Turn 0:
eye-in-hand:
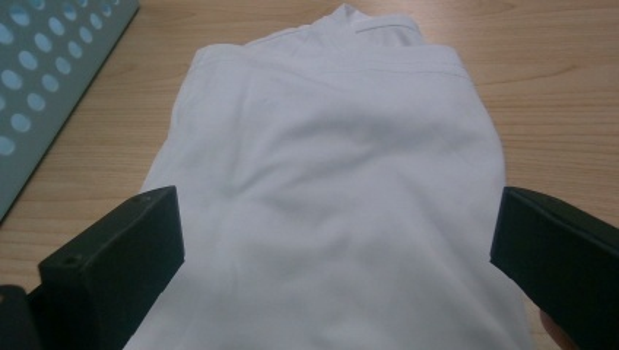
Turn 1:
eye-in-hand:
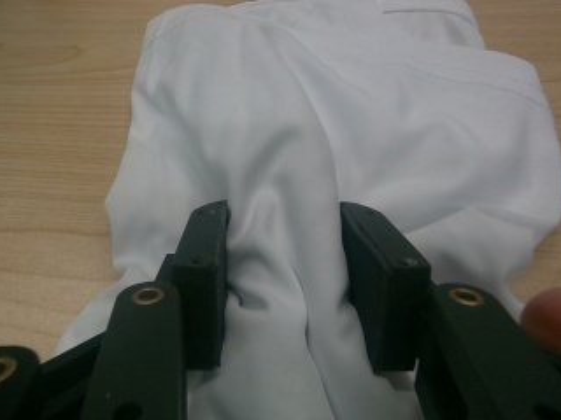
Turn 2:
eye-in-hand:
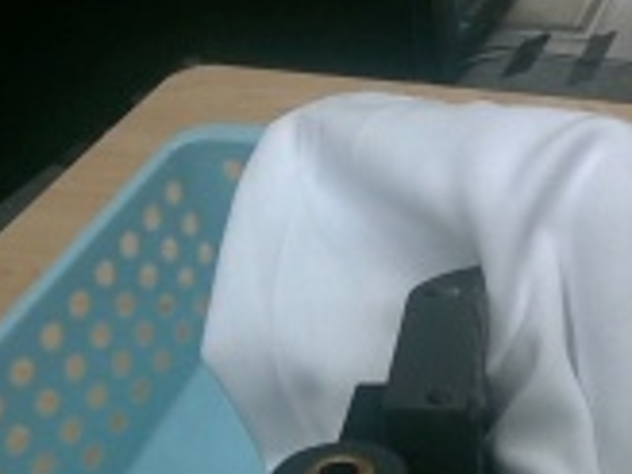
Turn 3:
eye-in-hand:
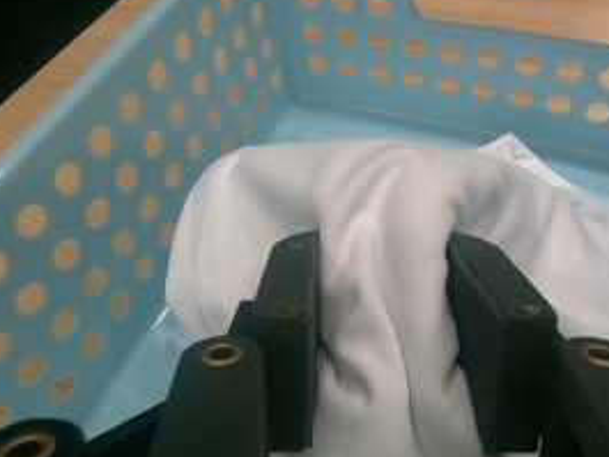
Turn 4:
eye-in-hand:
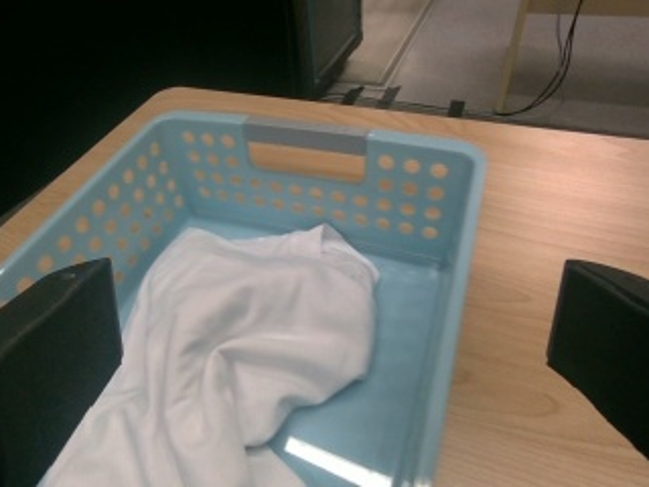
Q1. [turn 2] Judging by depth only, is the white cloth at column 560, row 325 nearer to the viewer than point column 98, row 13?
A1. yes

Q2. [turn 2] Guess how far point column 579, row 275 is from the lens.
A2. 93 mm

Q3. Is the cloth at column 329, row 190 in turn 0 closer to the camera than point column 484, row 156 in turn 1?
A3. no

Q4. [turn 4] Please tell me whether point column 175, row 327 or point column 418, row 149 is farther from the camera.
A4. point column 418, row 149

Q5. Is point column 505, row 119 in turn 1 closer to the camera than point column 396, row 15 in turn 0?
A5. yes

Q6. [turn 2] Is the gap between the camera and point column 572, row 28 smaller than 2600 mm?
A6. yes

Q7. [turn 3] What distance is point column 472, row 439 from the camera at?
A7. 78 mm

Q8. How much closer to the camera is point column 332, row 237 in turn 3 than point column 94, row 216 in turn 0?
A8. 58 mm

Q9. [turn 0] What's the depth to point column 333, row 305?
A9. 124 mm

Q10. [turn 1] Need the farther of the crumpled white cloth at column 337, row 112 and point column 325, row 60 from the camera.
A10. point column 325, row 60

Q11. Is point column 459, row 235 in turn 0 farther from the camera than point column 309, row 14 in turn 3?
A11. no

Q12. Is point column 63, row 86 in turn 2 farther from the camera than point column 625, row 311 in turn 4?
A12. yes

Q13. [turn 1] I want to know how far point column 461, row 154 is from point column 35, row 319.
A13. 128 mm

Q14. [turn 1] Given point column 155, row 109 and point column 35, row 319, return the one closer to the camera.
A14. point column 35, row 319

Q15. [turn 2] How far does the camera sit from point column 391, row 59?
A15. 1485 mm

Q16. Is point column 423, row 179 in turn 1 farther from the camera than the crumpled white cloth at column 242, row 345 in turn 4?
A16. no

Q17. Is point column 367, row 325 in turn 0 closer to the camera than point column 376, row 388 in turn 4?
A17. yes

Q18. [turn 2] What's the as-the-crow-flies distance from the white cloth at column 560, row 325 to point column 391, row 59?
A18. 1435 mm

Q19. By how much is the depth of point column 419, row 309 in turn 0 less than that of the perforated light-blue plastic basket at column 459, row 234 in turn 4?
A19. 90 mm

